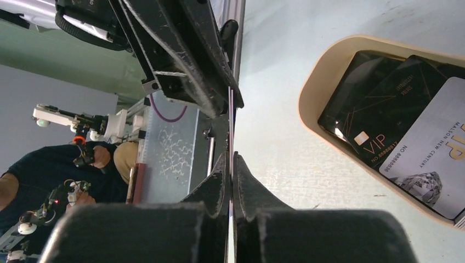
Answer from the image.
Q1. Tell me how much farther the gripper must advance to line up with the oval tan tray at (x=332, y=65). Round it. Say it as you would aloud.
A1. Thirteen centimetres

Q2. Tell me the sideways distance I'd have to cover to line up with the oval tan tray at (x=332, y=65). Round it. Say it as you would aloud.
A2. Eleven centimetres to the right

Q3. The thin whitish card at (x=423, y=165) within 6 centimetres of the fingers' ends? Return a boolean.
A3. False

